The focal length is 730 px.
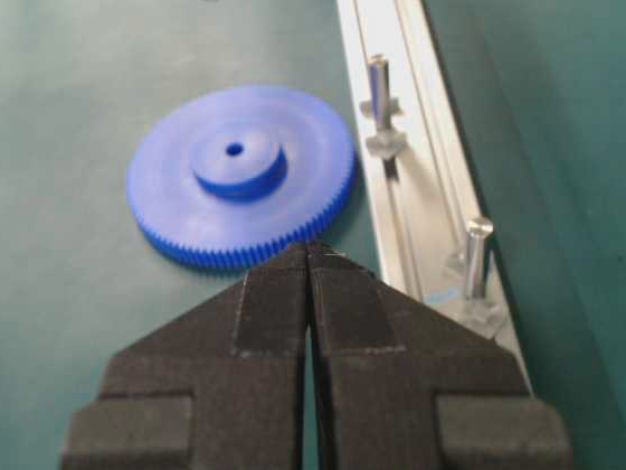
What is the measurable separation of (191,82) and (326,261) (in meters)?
0.425

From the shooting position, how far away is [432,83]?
0.468m

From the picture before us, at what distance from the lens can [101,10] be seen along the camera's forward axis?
2.023 feet

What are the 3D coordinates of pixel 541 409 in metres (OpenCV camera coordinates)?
(0.025, 0.019, 0.080)

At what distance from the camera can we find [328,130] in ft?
1.514

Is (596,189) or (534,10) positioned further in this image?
(534,10)

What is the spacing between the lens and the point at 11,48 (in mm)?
601

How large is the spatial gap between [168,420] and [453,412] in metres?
0.031

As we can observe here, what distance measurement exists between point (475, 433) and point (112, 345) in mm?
351

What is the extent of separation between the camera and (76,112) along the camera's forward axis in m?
0.535

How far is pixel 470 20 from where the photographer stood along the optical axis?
1.756 ft

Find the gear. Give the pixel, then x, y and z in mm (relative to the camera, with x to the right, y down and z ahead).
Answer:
(242,175), at (-42, -36, 434)

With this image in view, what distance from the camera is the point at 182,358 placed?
9.1cm

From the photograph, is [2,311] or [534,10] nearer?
[2,311]

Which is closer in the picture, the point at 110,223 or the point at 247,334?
the point at 247,334

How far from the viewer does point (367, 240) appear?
1.380ft

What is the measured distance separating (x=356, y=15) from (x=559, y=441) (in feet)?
1.586

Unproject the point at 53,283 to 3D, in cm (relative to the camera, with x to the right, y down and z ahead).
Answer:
(-15.7, 2.9, 43.6)
